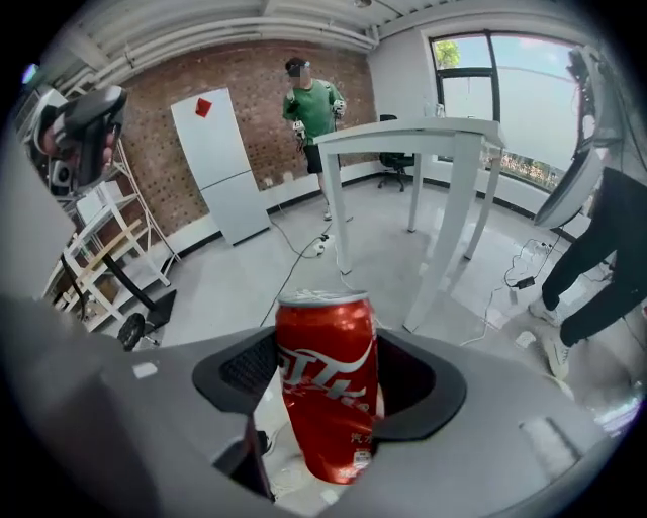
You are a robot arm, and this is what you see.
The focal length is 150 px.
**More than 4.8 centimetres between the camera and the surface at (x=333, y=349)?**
yes

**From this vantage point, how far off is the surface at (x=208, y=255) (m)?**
Depth: 1.487 metres.

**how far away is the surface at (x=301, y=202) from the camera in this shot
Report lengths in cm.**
The depth is 225.7 centimetres.

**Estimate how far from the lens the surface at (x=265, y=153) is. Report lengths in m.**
I'd say 1.717 metres.

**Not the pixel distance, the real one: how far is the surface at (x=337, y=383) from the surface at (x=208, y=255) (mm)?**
Best guess: 1976 millimetres.

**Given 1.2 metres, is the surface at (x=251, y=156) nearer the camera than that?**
no

